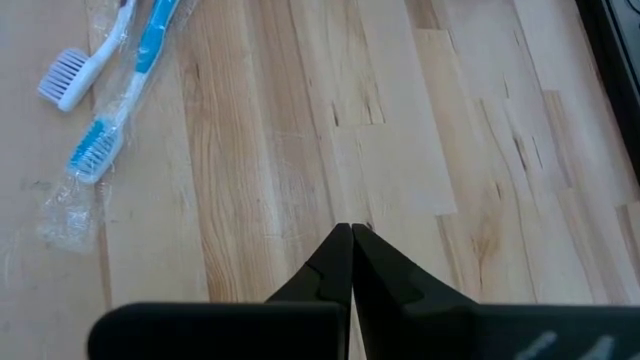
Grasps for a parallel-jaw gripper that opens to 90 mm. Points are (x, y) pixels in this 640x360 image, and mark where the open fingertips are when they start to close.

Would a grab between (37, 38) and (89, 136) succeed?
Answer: No

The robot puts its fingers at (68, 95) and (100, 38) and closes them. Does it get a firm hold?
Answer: No

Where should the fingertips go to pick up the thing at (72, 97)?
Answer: [[47, 48], [120, 83]]

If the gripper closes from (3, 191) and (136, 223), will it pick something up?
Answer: No

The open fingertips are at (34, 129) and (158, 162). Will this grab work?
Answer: Yes

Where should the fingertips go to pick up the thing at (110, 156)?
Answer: [[65, 131], [134, 167]]

